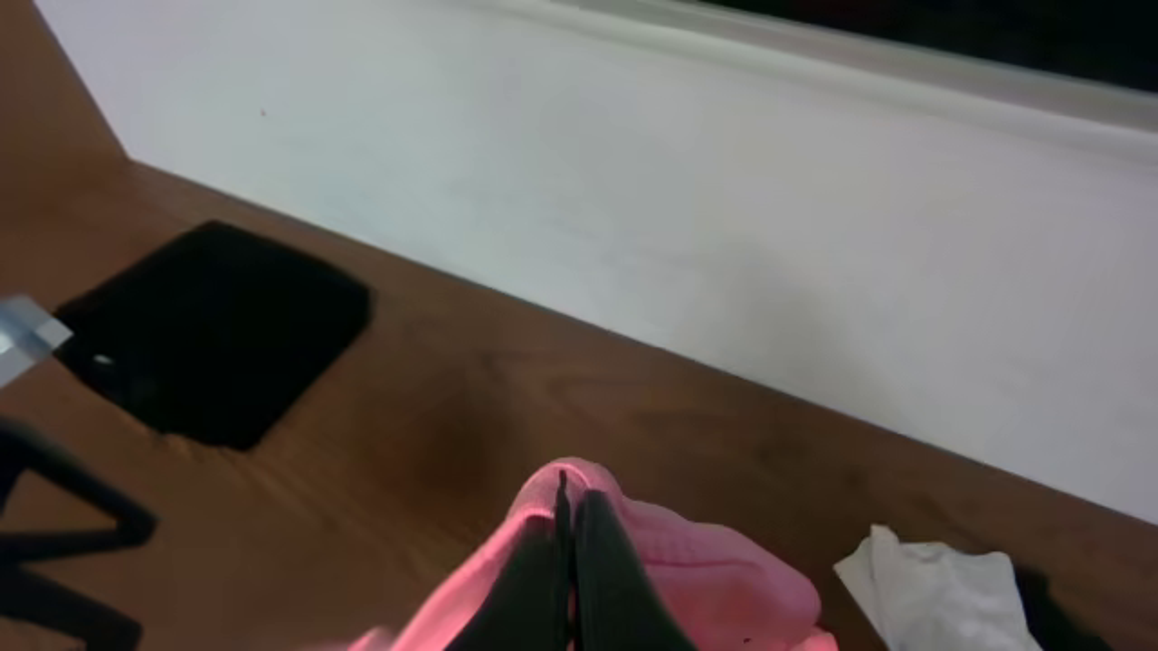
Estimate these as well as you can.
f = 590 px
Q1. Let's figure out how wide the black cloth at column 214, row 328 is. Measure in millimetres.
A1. 255 mm

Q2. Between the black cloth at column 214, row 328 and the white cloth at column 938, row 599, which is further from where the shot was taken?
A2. the black cloth

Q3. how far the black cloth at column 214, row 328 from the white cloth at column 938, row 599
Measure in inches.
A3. 30.9 in

